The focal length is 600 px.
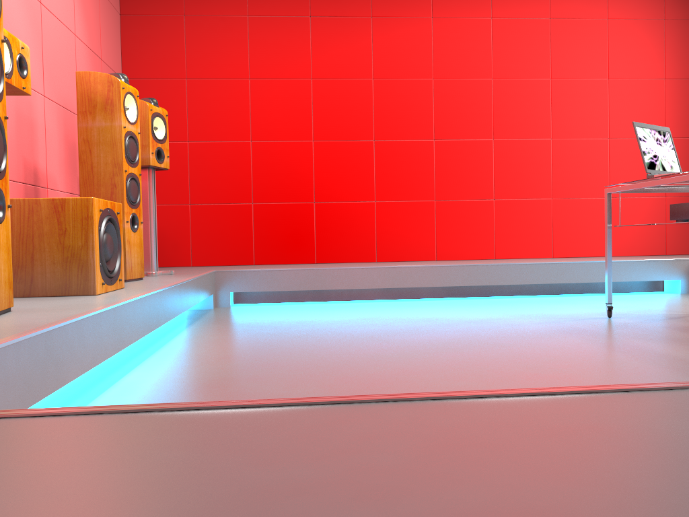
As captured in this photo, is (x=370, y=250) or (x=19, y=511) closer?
(x=19, y=511)

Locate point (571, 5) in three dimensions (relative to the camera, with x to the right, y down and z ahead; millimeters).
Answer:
(1899, -2113, 4990)

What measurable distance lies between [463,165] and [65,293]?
139 inches

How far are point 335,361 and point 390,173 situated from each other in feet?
9.81

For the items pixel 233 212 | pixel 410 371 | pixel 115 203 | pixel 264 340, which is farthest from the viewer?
pixel 233 212

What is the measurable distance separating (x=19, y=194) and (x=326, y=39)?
2805mm

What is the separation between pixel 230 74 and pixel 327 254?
5.37 feet

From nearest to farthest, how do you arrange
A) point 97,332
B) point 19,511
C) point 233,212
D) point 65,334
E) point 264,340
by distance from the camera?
1. point 19,511
2. point 65,334
3. point 97,332
4. point 264,340
5. point 233,212

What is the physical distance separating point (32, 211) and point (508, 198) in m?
3.79

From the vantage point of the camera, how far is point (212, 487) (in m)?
0.44

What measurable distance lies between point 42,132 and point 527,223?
3659 mm

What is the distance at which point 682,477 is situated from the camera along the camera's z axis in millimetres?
443

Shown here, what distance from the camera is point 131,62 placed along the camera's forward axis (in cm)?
472

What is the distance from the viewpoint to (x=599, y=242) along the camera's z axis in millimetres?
5064

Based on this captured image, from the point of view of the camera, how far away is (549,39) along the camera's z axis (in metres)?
4.98

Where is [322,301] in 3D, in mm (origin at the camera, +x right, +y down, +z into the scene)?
(-156, 310, 4263)

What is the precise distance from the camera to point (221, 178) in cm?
480

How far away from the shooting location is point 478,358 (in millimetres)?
2140

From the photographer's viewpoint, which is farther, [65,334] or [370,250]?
[370,250]

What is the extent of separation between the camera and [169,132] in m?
4.76

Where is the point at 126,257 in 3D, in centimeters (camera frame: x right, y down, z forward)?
(-107, 0, 295)

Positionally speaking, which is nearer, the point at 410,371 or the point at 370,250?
the point at 410,371

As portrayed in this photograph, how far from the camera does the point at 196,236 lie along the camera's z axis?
4.80 m
